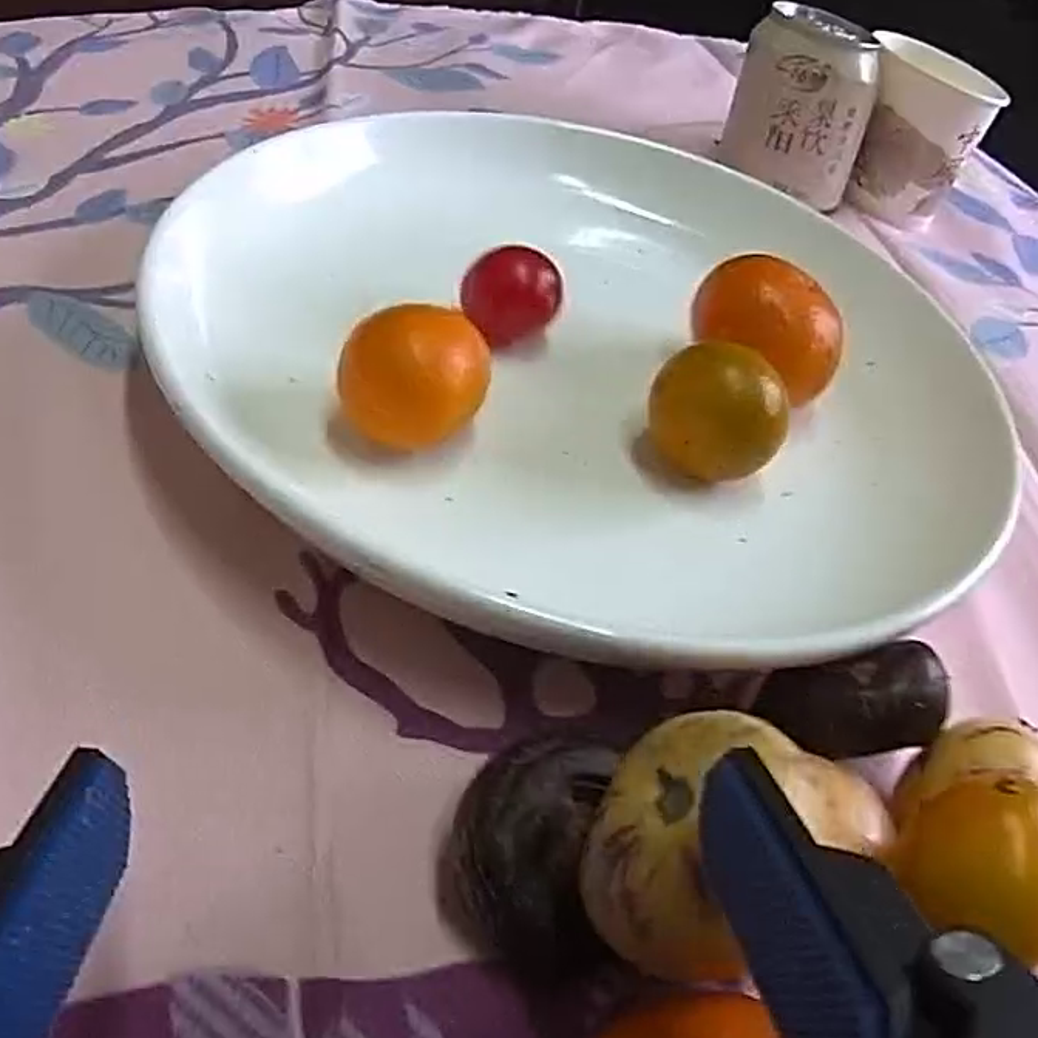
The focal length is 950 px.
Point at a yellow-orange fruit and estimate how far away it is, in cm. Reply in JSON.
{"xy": [717, 411], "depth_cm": 22.8}
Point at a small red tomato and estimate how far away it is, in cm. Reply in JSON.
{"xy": [513, 295], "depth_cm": 26.8}
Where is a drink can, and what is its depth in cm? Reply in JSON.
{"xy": [807, 125], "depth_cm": 37.1}
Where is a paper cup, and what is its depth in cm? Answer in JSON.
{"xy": [930, 141], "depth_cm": 37.2}
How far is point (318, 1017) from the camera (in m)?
0.148
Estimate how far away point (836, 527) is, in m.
0.240
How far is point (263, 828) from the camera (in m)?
0.171
